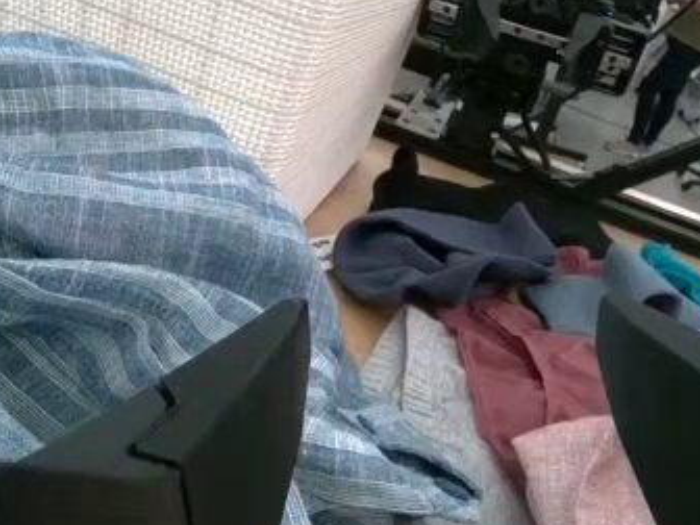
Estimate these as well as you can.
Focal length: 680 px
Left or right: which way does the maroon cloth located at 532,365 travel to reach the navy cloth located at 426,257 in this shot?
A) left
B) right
A) left

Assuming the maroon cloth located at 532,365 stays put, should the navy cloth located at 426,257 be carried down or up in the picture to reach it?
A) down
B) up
A) down

